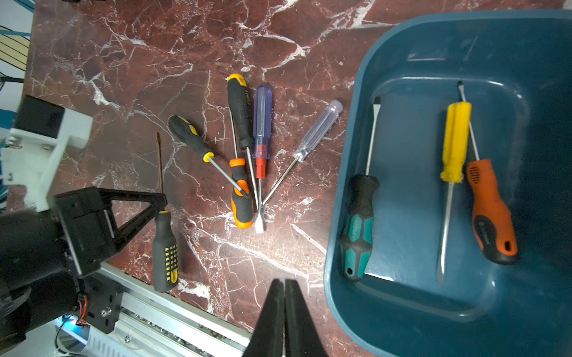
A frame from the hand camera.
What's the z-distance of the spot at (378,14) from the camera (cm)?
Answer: 22.1 centimetres
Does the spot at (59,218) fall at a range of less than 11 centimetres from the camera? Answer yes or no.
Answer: no
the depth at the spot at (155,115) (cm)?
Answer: 30.6 centimetres
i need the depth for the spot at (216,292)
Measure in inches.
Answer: 10.7 inches
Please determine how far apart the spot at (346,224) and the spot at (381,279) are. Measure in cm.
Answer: 6.8 centimetres
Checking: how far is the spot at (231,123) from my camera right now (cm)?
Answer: 27.0 centimetres
